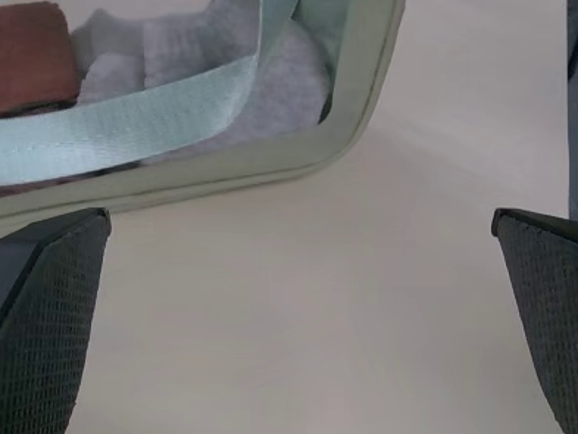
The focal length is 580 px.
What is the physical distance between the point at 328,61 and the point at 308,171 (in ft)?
0.187

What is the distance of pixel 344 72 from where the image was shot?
0.229 metres

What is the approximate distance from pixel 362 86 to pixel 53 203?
5.19 inches

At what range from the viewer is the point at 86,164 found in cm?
20.7

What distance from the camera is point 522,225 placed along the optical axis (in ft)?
0.314

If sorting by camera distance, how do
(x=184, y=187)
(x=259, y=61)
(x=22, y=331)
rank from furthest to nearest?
(x=184, y=187)
(x=259, y=61)
(x=22, y=331)

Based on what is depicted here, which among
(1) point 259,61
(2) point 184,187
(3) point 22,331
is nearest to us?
(3) point 22,331

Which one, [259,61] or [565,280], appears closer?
[565,280]

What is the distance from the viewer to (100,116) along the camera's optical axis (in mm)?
201

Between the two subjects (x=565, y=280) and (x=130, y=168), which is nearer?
(x=565, y=280)

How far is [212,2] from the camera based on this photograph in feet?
0.694

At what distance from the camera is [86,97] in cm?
20.0

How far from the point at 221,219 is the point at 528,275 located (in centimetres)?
17.1

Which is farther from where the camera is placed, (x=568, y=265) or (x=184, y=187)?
(x=184, y=187)

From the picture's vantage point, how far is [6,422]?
0.063m

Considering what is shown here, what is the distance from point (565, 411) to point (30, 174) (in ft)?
0.587

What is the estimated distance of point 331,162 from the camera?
0.275 meters

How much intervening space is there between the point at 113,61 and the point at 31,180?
0.052 metres

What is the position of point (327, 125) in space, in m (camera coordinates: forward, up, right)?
(0.255, 0.040, 0.017)

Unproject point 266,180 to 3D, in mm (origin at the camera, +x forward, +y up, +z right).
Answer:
(264, 17, -10)

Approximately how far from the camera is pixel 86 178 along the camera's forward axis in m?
0.219

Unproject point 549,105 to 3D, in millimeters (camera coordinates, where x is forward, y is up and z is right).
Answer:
(344, 65, 152)
